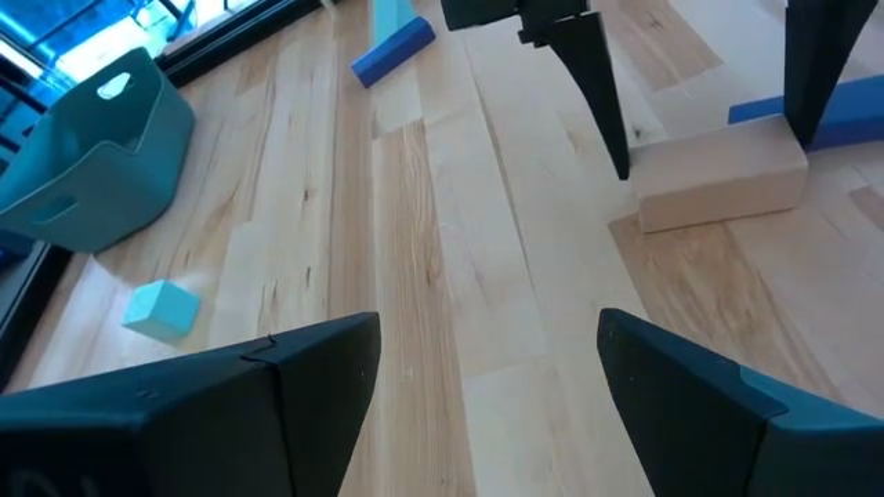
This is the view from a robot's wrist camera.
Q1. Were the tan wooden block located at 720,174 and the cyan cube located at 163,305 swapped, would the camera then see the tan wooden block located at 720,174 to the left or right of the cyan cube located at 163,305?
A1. Left

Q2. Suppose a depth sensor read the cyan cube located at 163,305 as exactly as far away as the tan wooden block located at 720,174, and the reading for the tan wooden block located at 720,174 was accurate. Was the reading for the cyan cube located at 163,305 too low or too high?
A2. Too low

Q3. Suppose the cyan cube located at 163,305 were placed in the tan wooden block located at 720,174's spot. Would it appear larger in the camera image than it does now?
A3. Yes

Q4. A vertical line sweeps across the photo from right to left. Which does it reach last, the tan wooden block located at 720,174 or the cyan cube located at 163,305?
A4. The cyan cube

